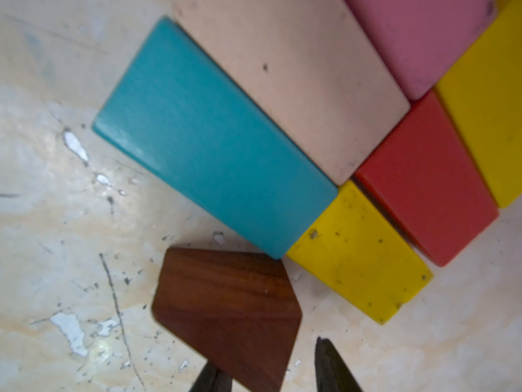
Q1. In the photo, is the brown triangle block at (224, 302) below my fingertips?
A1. No.

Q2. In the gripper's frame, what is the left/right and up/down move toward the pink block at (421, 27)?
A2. The sideways and vertical offset from the gripper's axis to the pink block at (421, 27) is 1.5 in right and 3.9 in up.

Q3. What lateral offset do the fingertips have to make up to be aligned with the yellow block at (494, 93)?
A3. Estimate: 2.7 in right.

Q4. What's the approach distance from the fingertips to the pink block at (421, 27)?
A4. 0.6 in more.

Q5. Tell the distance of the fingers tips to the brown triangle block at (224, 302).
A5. It measures 1.3 in.

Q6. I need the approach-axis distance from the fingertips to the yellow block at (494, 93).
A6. Approx. 0.9 in.

